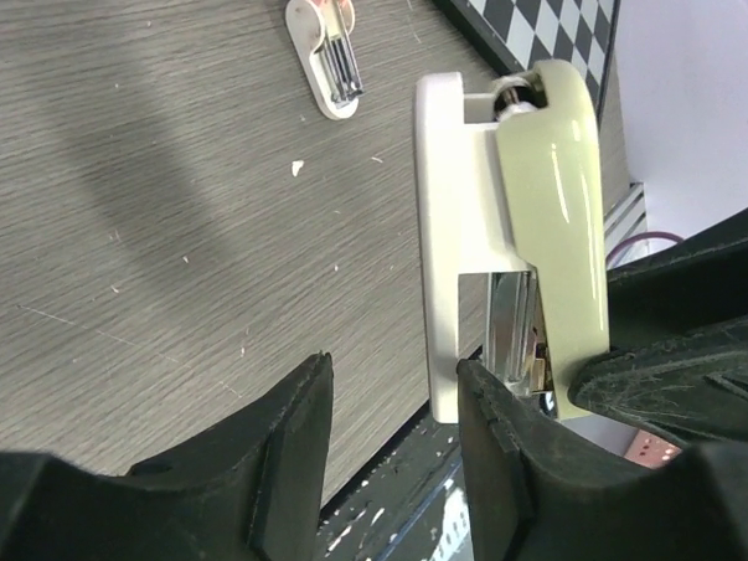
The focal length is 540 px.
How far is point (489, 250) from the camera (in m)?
0.125
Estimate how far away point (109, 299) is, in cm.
22.7
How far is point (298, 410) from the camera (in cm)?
9.8
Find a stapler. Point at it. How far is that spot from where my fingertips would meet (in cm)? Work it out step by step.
Where the fingertips would meet: at (392, 365), depth: about 14.9 cm
Stapler: at (509, 195), depth: about 11.6 cm
Ahead = object depth - fingertip depth = 11.6 - 14.9 = -3.3 cm
Right of the fingertips: about 2.6 cm
Down from the fingertips: about -4.1 cm
Distance = sqrt(ahead^2 + right^2 + down^2) = sqrt((-3.3)^2 + 2.6^2 + (-4.1)^2) = 5.9 cm
